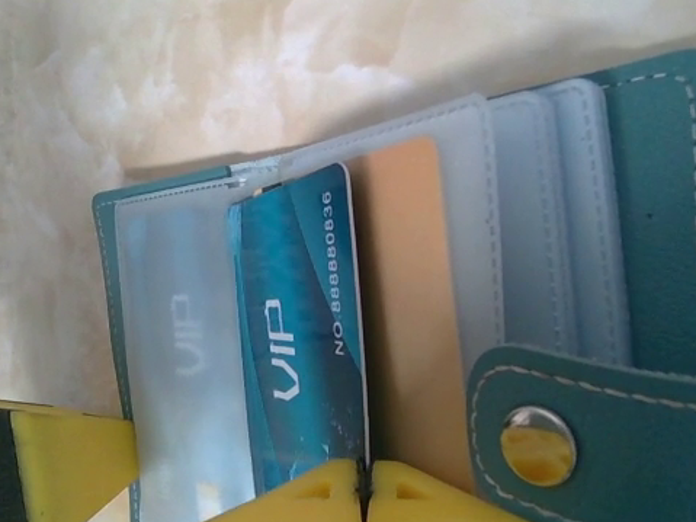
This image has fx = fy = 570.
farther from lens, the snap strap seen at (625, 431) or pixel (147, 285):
pixel (147, 285)
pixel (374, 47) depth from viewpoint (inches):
4.5
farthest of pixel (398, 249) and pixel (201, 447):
pixel (201, 447)
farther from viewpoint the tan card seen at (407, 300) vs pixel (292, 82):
pixel (292, 82)
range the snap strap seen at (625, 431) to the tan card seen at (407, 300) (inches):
1.6
